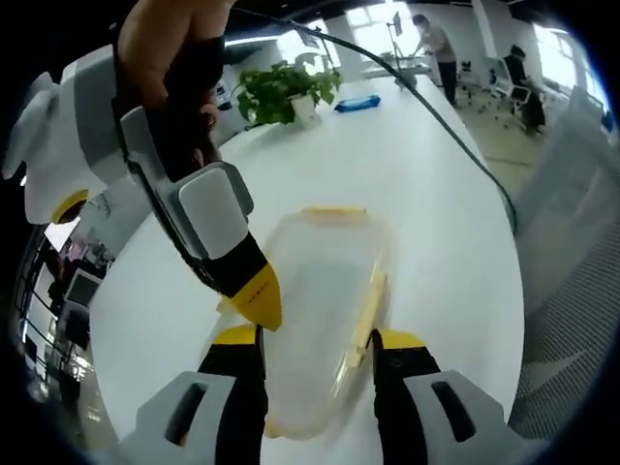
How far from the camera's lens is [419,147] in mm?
346

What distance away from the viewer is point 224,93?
3822 mm

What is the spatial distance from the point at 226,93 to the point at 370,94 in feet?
15.595

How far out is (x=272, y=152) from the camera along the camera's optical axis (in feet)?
1.905

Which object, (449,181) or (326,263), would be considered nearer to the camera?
(326,263)

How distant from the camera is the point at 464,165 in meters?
0.269

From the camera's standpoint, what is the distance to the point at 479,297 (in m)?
0.141

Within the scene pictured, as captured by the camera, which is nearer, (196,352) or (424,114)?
(196,352)

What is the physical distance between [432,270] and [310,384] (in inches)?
6.26

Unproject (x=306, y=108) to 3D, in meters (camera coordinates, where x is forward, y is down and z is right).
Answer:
(0.598, -0.416, -0.032)

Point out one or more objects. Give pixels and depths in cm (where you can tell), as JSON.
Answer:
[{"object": "mesh chair", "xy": [571, 291]}, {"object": "clear plastic container", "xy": [320, 291]}, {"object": "potted plant", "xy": [281, 92], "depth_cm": 53.8}, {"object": "black cable", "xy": [437, 115]}, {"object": "white table", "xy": [426, 194], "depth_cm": 25.6}, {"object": "yellow latch", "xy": [334, 210]}]

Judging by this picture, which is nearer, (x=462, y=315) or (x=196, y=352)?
(x=462, y=315)

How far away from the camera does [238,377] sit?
5.3 centimetres

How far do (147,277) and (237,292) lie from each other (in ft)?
1.556

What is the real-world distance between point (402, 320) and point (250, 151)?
2.388 ft

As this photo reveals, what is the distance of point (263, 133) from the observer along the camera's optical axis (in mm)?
858

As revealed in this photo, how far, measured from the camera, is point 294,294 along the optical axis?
0.220 meters

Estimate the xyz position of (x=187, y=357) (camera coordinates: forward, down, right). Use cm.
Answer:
(19.3, 16.4, -16.8)
